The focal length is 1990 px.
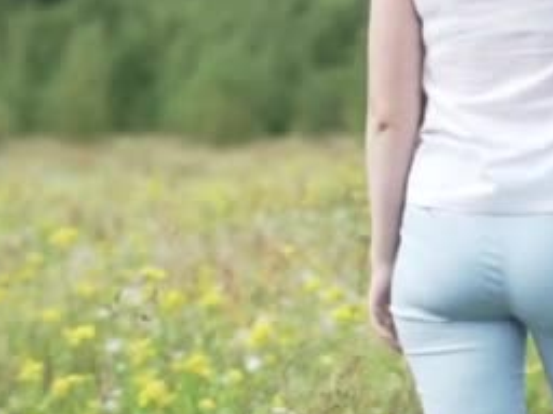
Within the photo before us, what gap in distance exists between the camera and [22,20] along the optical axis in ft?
146

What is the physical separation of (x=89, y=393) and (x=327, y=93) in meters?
36.5

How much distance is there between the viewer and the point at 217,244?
9.63 metres

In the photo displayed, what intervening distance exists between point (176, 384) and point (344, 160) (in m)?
11.4

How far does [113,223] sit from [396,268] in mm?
9225

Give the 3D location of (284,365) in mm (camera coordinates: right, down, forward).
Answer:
(22, 452, 5664)

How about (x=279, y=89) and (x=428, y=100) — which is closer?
(x=428, y=100)

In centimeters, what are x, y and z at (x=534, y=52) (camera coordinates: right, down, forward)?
(41, -24, 313)

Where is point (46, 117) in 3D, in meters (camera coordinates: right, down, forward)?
(-4.40, -1.72, 38.39)

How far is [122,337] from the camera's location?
7.44 metres

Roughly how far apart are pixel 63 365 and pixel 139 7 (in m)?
42.3

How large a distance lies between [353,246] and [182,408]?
8.82 ft

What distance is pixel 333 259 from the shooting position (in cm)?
850

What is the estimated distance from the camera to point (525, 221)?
10.1ft

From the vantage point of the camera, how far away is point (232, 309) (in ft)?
24.0

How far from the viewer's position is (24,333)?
8146 millimetres

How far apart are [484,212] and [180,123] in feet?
116

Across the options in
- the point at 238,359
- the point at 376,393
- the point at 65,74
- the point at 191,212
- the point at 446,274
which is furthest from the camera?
the point at 65,74

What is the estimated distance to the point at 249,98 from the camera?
4001cm

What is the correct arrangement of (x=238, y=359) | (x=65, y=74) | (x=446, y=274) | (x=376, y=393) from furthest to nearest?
1. (x=65, y=74)
2. (x=238, y=359)
3. (x=376, y=393)
4. (x=446, y=274)

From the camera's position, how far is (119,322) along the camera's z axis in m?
7.51

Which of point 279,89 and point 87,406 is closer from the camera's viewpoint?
point 87,406

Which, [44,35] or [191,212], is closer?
[191,212]
